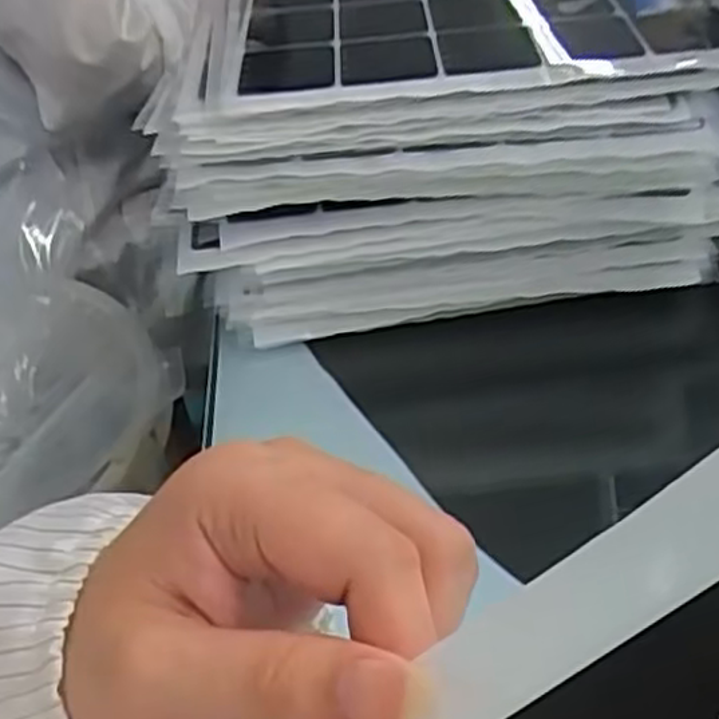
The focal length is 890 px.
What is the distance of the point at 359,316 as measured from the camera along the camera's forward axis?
1.733ft

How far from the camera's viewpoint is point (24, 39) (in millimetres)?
844

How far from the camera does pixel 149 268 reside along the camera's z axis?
3.342 ft

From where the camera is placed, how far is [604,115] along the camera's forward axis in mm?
456

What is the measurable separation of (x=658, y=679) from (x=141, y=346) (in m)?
0.770

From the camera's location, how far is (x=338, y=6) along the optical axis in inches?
21.85

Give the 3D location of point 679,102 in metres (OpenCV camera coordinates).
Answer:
(0.162, -0.130, 0.455)

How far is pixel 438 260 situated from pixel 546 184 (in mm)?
72

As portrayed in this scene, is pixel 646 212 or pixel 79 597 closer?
pixel 79 597

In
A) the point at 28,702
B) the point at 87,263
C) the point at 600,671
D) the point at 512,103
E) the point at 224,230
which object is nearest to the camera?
the point at 600,671

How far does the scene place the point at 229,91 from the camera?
469mm

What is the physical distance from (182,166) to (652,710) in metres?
0.392

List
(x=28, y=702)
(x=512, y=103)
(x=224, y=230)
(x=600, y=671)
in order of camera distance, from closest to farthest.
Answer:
(x=600, y=671) → (x=28, y=702) → (x=512, y=103) → (x=224, y=230)

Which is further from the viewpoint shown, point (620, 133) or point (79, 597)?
point (620, 133)

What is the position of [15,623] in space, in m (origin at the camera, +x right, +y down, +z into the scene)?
(-0.077, 0.059, 0.202)

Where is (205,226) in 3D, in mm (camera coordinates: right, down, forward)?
(-85, -73, 510)

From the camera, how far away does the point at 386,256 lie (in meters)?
0.501

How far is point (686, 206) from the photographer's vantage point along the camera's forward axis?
488mm

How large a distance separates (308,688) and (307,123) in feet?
1.142

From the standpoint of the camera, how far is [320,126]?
460 millimetres

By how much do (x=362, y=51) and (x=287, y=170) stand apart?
0.078 metres

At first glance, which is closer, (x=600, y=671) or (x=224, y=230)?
(x=600, y=671)

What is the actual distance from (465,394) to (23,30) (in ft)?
1.820
